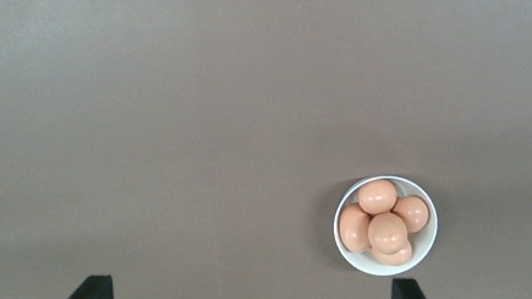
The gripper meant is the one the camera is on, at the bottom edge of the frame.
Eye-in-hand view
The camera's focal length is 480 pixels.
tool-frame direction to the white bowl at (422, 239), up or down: Down.
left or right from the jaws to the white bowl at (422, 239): Right.
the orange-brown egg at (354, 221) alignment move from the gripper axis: Right by 9.0 centimeters, down by 10.3 centimeters.
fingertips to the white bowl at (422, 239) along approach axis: 37.3 centimeters.
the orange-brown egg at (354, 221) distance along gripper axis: 36.6 centimeters.
